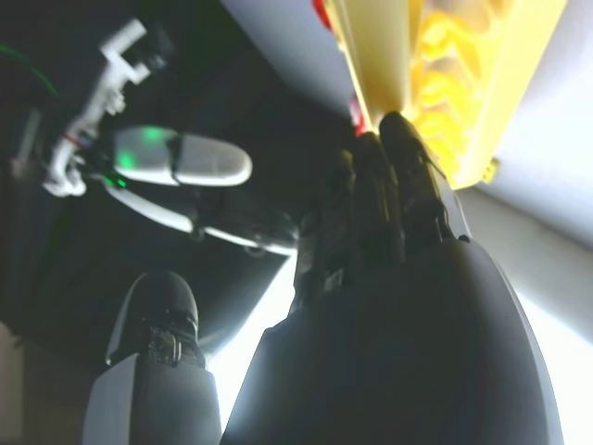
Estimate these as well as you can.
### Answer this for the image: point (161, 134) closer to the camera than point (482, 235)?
Yes.

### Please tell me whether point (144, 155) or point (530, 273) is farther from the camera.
Point (530, 273).

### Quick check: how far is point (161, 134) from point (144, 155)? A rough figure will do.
21 mm.

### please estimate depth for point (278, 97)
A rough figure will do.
721 mm.

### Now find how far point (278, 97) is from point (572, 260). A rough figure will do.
643 mm.

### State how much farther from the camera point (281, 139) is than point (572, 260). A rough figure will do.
322 mm.

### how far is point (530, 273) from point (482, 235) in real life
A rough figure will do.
76 mm.

